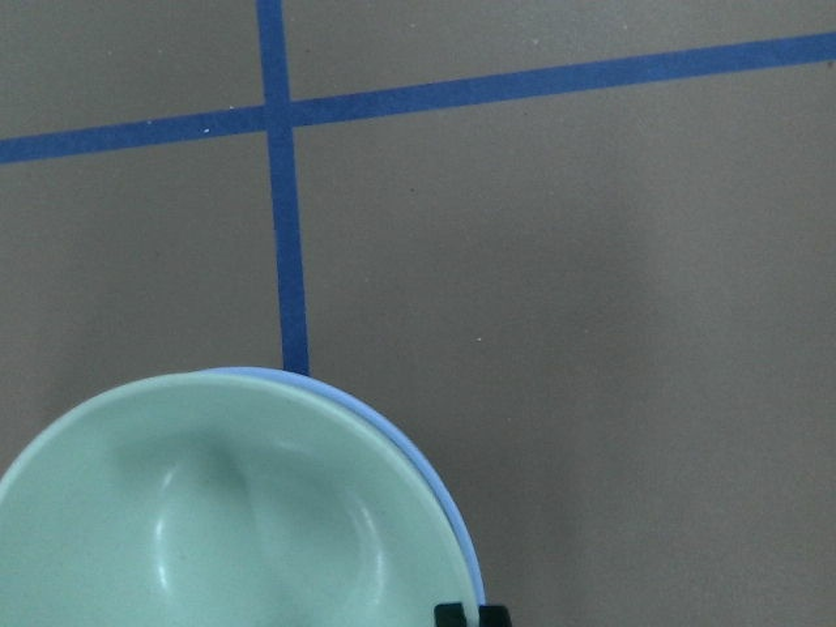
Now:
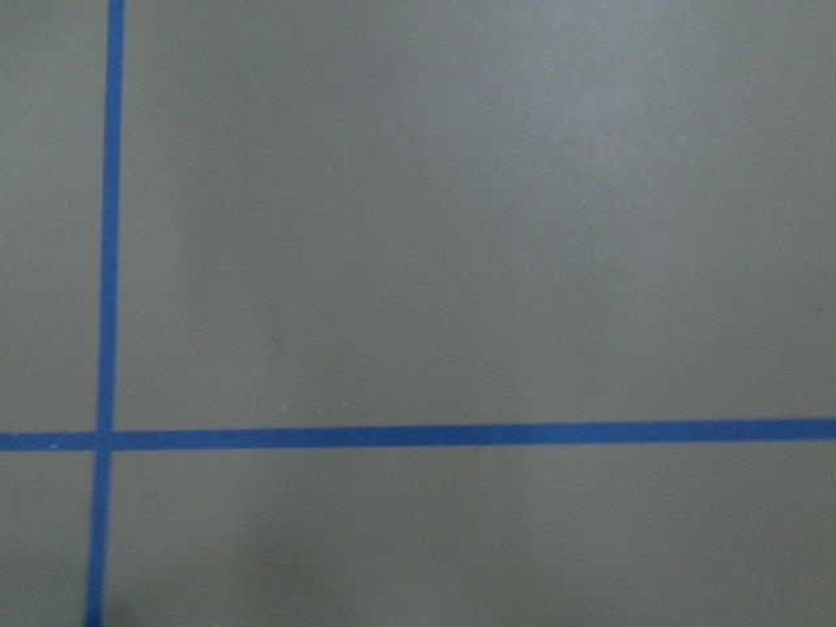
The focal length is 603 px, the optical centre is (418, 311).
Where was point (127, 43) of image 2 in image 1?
out of view
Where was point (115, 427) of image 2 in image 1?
[293, 98]
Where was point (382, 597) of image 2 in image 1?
[697, 286]
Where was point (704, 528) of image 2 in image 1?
out of view
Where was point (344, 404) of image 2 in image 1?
[620, 31]
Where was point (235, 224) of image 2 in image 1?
out of view
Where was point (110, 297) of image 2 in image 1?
out of view
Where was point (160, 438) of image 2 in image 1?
[354, 106]
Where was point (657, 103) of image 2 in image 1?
out of view
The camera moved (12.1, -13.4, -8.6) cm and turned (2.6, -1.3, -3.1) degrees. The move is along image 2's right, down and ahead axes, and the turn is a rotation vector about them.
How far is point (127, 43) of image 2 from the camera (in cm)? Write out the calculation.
Same point in image 1: out of view, so can't triangulate
Depth by eye ~ 33.6 cm
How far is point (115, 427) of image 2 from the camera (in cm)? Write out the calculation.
Same point in image 1: (293, 98)
Lens distortion: small
With the camera's turn undone = (293, 98) rotated by (-2.6, 1.3, 3.1) degrees = (320, 123)
Disparity in y = 123 - 427 = -304 px
Pixels from centre = 123 - 311 = -188 px
Depth = (focal length * move down - pixels from centre * move ahead) / disparity = (603 * (-13.4) - (-188) * (-8.6)) / (-304) = (-8080.2 - 1616.8) / (-304) = -9697 / (-304) = 31.9 cm
